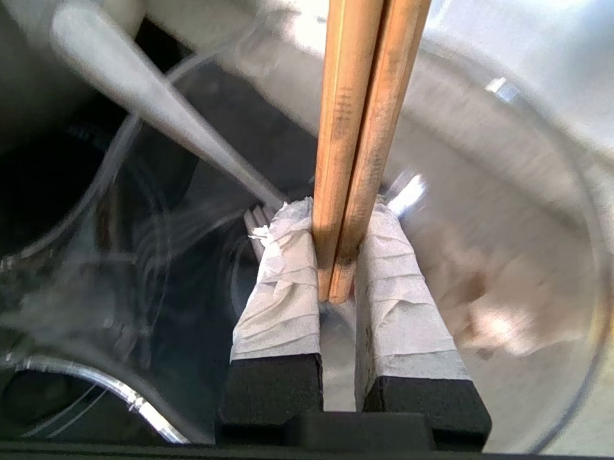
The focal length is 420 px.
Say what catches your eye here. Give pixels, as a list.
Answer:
- metal utensil handle (135, 108)
- clear glass jug (583, 255)

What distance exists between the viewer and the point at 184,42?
31.3 cm

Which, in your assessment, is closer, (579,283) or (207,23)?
(579,283)

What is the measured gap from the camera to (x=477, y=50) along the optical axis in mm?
264

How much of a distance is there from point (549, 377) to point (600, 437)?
0.04m

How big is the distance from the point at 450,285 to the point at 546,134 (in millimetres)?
120

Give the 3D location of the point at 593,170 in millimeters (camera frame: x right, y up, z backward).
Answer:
(175, 36, -261)

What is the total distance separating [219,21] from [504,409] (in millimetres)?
323

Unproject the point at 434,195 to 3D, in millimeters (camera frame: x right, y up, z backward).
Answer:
(79, 22, -261)

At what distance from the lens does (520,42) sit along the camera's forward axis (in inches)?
9.67

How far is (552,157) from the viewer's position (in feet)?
0.89

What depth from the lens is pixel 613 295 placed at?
245 millimetres

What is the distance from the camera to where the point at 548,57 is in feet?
0.79

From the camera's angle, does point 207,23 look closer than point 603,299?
No

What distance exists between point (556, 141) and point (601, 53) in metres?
0.06

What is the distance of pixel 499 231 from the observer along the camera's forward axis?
255mm

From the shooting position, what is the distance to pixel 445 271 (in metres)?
0.24
